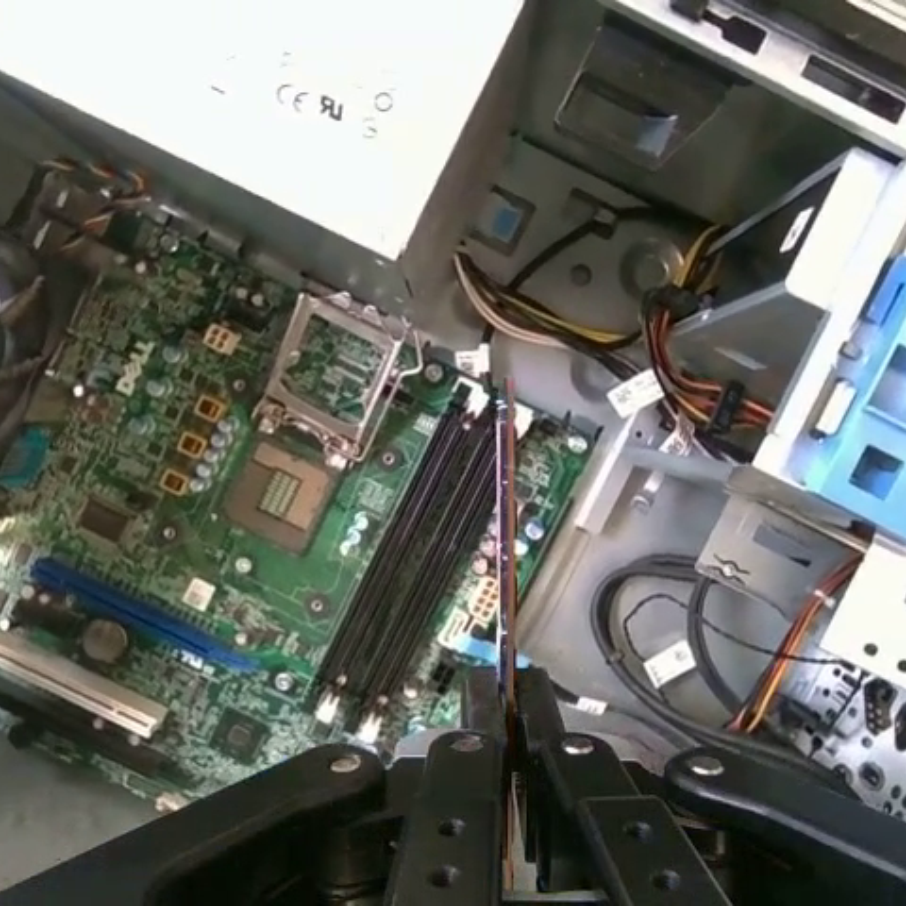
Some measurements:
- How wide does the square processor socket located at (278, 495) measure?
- ~1.6 inches
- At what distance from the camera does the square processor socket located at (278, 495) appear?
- ~13.3 inches
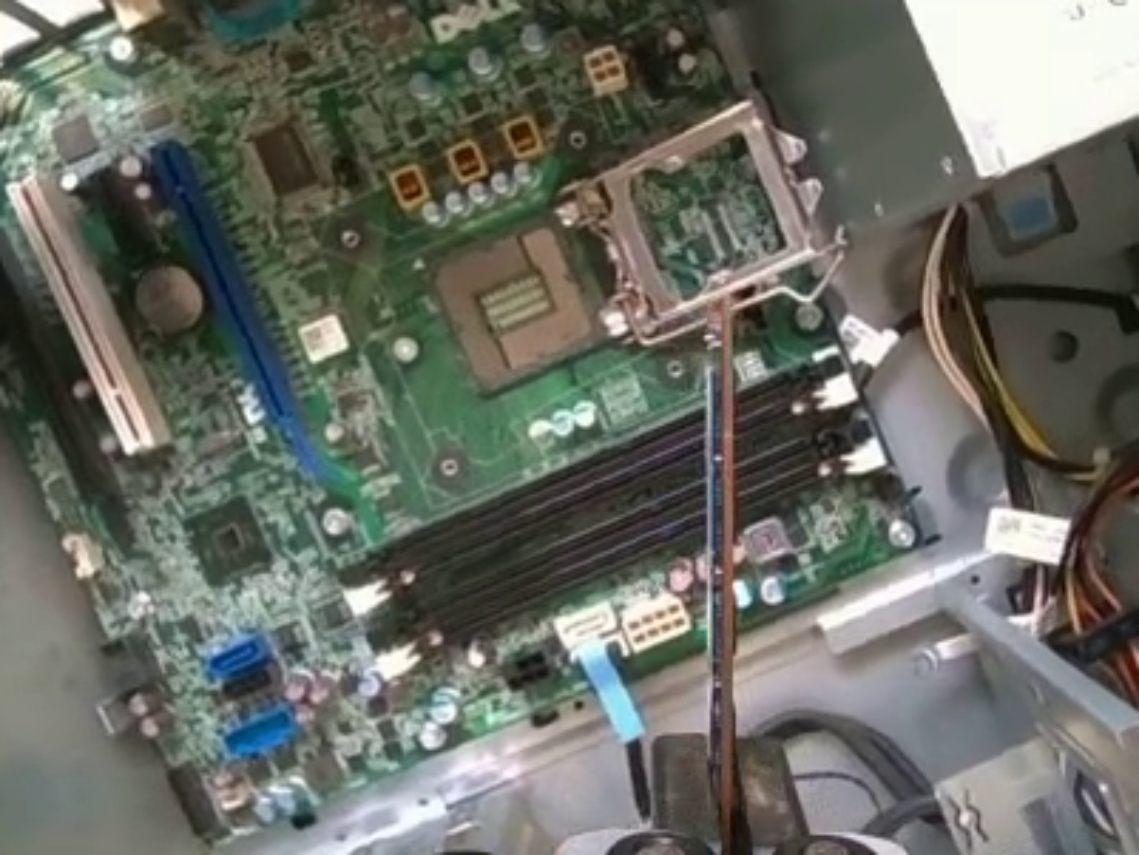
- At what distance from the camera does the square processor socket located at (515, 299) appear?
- ~13.4 inches
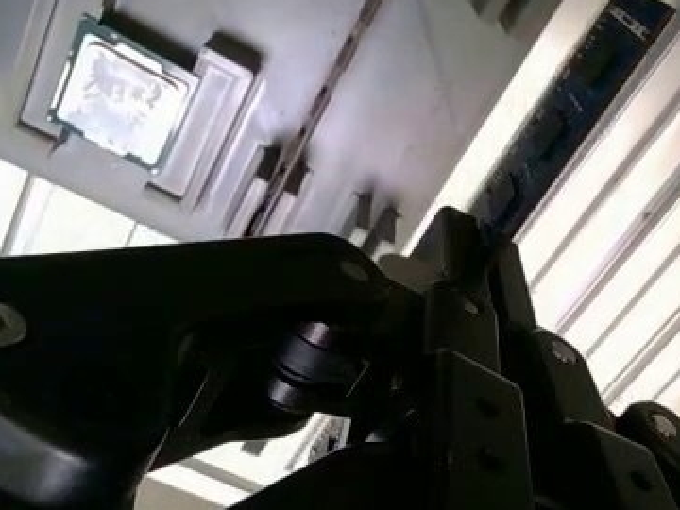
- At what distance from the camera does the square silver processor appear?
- ~9.1 inches
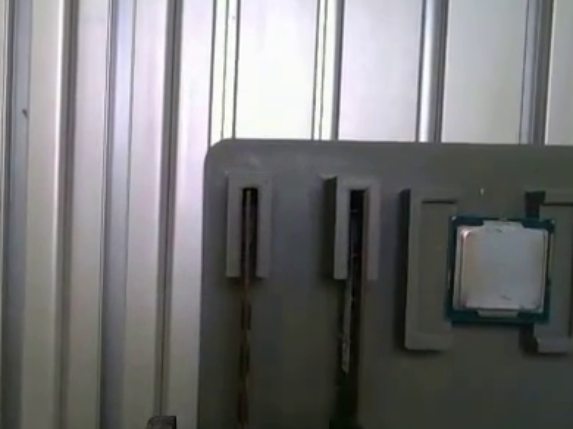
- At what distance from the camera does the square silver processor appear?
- ~7.9 inches
